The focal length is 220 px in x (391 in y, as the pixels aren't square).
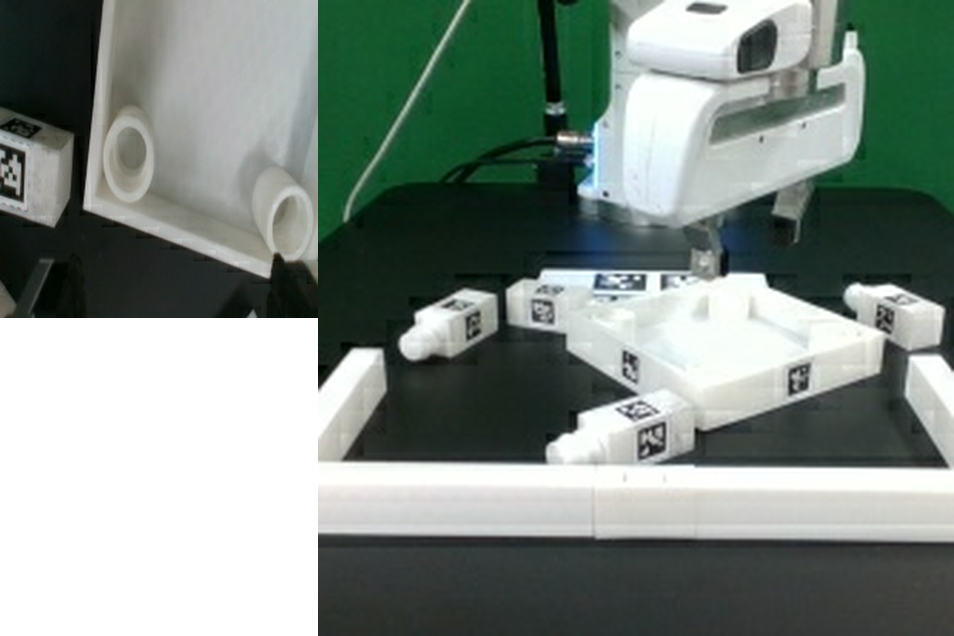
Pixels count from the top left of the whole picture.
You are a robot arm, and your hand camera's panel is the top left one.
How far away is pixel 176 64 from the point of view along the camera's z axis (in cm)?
16.2

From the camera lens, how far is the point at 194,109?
16.7 centimetres

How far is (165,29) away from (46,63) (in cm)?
8.7

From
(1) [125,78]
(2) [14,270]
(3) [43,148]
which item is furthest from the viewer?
(2) [14,270]

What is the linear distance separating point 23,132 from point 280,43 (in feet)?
0.596

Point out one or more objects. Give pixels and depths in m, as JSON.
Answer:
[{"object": "tray", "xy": [213, 100], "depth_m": 0.167}]

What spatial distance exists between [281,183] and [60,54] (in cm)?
16.5

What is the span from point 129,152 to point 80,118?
0.132ft

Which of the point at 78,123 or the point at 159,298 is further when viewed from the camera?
the point at 159,298

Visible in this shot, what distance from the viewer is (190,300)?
0.195 m

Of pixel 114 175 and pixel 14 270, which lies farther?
pixel 14 270

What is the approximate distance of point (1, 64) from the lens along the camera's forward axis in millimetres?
161

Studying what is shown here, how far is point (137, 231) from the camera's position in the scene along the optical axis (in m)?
0.184

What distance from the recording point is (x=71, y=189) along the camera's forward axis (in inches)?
6.95

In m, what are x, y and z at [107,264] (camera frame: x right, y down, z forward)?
(-0.045, 0.051, 0.187)

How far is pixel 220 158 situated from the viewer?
0.174 m

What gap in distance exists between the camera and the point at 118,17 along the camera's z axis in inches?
6.00

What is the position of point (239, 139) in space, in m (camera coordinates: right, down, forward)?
(0.060, -0.007, 0.173)
